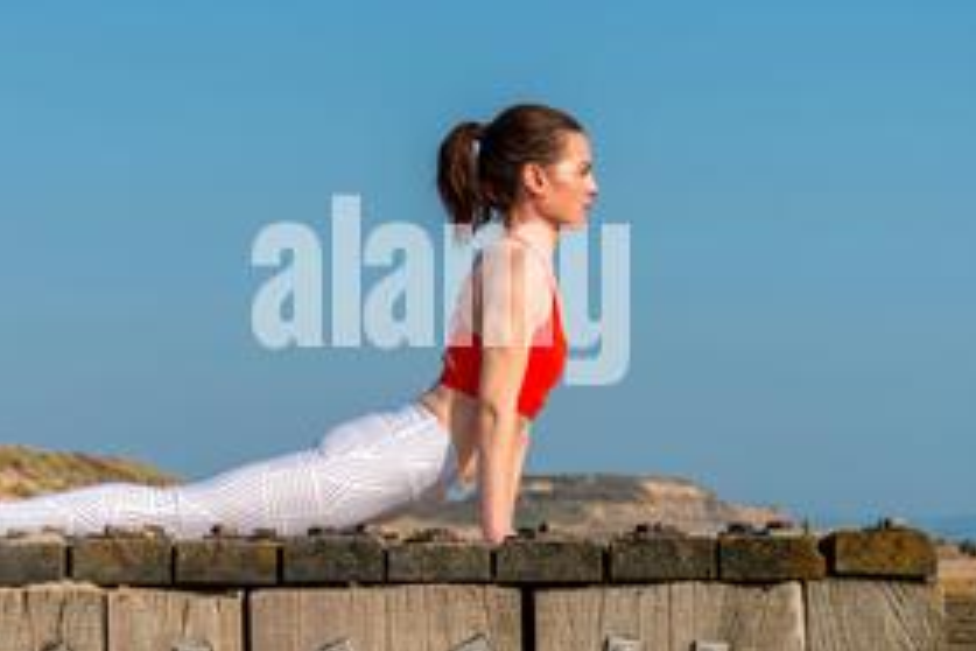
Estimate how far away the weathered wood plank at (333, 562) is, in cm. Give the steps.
Edge pixels: (281, 559), (385, 559)
Physical size ~ 25.0 cm
Apparent size = 385 - 281 = 104 px
Focal length ~ 2580 px
Distance from the camera = focal length * physical size / apparent size = 2580 * 25.0 / 104 = 620.2 cm
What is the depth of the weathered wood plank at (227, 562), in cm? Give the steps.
Edge pixels: (174, 562), (279, 562)
Physical size ~ 25.1 cm
Apparent size = 279 - 174 = 105 px
Distance from the camera = focal length * physical size / apparent size = 2580 * 25.1 / 105 = 616.7 cm
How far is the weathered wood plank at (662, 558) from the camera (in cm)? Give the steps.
Edge pixels: (609, 561), (715, 556)
Physical size ~ 25.2 cm
Apparent size = sqrt((715 - 609)**2 + (561 - 556)**2) = 106 px
Distance from the camera = focal length * physical size / apparent size = 2580 * 25.2 / 106 = 613.4 cm
